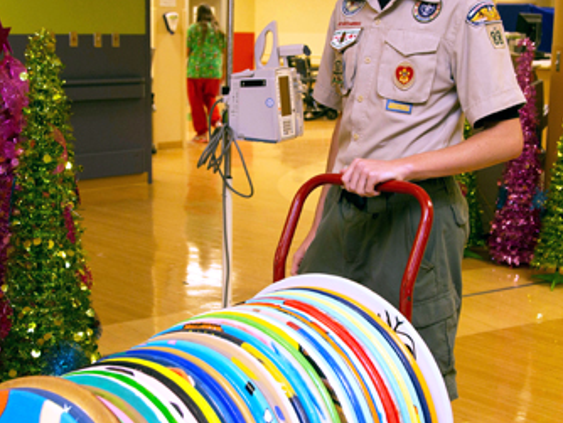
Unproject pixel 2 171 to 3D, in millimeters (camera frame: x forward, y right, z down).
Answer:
(3123, -963, -141)

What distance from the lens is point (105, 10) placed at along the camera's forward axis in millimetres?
7482

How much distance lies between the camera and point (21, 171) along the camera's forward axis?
10.1 feet

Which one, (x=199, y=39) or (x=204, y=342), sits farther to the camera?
(x=199, y=39)

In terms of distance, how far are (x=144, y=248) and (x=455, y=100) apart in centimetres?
409

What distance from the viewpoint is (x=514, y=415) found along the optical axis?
10.9 ft

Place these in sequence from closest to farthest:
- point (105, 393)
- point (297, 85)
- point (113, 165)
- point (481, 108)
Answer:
point (105, 393) < point (481, 108) < point (297, 85) < point (113, 165)

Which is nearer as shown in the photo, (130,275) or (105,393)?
(105,393)

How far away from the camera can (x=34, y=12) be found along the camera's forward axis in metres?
7.16

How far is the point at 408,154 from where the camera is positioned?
197 cm

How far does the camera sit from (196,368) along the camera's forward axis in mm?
1312

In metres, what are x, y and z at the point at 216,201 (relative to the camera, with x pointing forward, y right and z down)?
(7.36, -0.53, -0.08)

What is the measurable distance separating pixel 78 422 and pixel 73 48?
658 centimetres

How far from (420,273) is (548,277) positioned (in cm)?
354

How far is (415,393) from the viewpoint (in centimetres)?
150

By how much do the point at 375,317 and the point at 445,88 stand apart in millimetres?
626

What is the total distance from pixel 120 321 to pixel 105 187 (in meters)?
3.42

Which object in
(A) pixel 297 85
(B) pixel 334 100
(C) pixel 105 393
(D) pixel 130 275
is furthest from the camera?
(D) pixel 130 275

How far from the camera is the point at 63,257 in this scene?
122 inches

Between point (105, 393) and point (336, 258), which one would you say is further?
point (336, 258)

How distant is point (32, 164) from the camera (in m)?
3.09

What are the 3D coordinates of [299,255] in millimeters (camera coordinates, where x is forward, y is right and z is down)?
(2159, 43, 106)

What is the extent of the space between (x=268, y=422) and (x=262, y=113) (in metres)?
1.79
